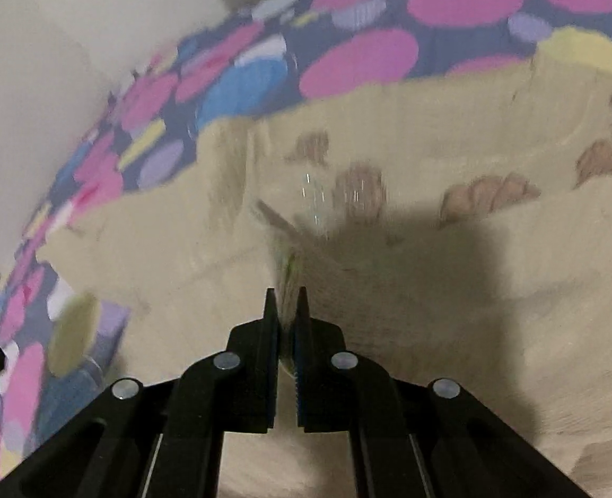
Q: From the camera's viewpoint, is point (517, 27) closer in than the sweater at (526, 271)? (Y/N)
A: N
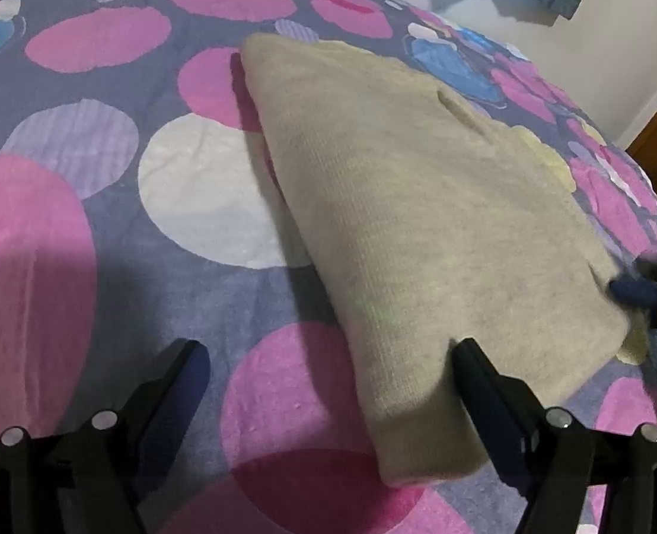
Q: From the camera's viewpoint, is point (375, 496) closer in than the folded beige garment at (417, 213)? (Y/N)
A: Y
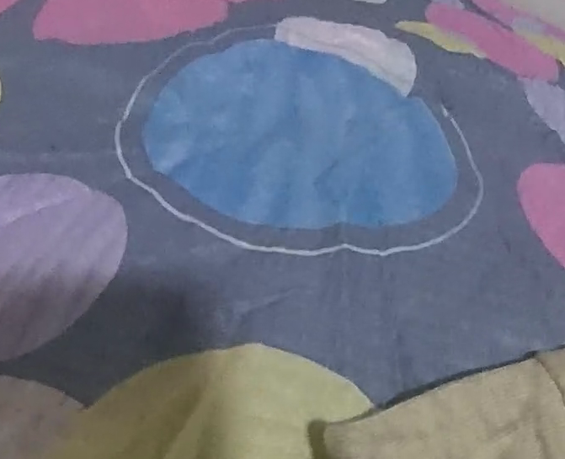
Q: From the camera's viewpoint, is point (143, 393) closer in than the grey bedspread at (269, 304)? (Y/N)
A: Y
